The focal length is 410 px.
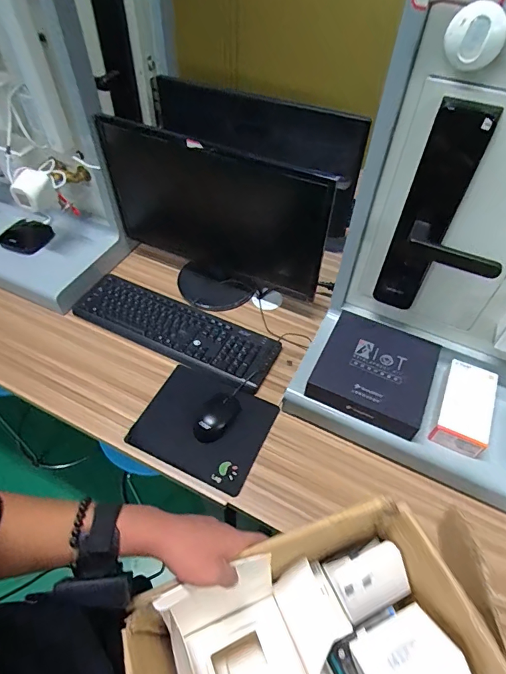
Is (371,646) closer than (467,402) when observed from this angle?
Yes

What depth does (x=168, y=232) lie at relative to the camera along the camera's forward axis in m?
1.075

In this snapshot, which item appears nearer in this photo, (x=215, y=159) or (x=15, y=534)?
(x=15, y=534)

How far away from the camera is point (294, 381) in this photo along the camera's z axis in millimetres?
788

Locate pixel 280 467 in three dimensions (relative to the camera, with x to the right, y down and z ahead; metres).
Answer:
(0.050, 0.241, 0.763)

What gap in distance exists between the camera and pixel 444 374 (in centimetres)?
76.9

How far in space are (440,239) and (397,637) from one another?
56.4 cm

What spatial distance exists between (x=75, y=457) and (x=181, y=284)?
963 mm

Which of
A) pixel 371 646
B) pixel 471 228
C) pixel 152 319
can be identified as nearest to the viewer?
pixel 371 646

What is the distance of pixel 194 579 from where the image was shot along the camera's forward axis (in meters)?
0.409

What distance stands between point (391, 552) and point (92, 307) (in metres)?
0.785

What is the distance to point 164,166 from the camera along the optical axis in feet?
2.833

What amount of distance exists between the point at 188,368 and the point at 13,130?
67.2 cm

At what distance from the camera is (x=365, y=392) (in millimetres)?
730

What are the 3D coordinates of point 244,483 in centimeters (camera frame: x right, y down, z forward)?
(-1.5, 25.8, 72.8)

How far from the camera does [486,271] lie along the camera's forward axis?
62.4 centimetres

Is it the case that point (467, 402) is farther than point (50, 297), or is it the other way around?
point (50, 297)

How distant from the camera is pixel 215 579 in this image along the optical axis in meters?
0.418

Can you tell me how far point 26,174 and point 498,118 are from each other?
905 millimetres

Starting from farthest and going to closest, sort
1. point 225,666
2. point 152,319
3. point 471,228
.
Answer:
point 152,319 > point 471,228 > point 225,666

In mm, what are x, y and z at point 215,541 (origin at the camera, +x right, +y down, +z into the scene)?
(-38, 211, 424)

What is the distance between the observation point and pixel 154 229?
1.073 m

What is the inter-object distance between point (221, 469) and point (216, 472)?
1.0cm
